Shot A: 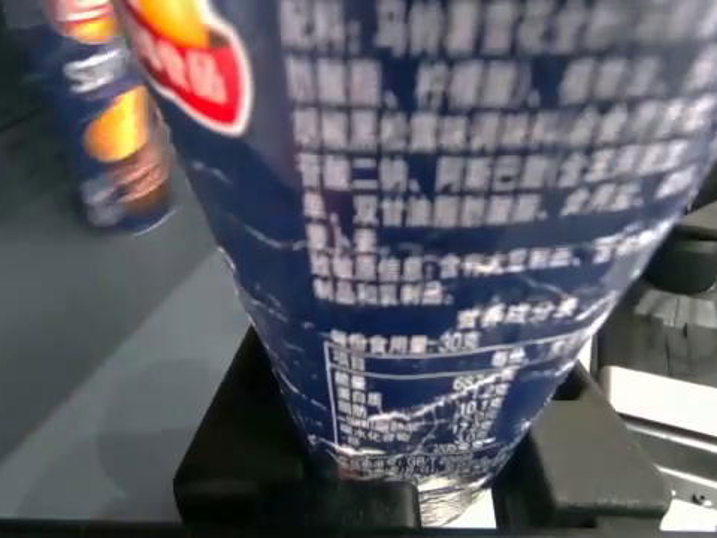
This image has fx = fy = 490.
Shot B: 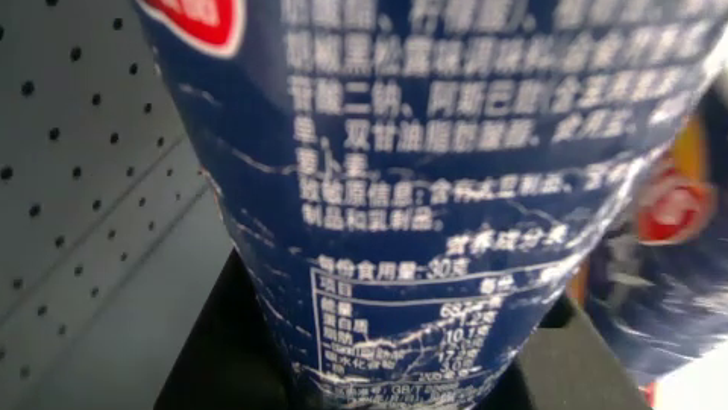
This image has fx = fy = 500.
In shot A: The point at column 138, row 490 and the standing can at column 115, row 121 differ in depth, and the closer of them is the point at column 138, row 490.
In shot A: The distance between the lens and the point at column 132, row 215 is 13.4 in.
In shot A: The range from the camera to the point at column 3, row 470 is 9.0 in.
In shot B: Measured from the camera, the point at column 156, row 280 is 11.7 in away.
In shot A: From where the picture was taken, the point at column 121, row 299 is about 12.4 in away.
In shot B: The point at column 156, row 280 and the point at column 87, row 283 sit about 1.7 in from each other.
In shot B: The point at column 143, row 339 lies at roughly 10.8 in from the camera.
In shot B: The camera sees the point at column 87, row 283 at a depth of 10.4 in.
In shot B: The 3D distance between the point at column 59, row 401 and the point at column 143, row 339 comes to 2.0 in.
